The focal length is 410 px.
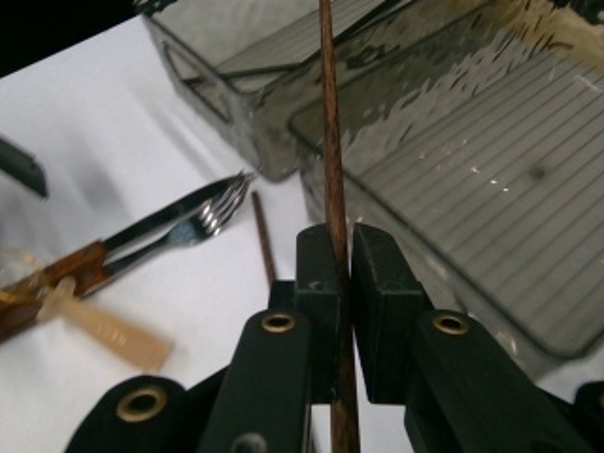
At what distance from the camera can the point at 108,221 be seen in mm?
280

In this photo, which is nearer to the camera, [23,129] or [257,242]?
[257,242]

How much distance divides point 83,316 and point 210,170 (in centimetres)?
12.6

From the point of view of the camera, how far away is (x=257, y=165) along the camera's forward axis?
27.3cm

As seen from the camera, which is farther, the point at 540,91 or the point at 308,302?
the point at 540,91

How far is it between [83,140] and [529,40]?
35.2cm

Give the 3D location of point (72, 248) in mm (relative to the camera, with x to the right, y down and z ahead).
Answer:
(-152, 14, 271)

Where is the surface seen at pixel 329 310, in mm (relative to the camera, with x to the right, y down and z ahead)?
(5, 15, 73)

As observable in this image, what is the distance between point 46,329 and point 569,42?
0.416m

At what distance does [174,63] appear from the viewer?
0.960 ft

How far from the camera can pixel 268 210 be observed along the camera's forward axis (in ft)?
0.877

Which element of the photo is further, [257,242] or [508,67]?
[508,67]

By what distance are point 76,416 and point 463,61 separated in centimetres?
30.5

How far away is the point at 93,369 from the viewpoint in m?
0.223

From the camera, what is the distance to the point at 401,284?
0.074 m

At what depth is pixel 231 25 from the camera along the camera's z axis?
13.71 inches

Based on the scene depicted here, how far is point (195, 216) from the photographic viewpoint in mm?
267
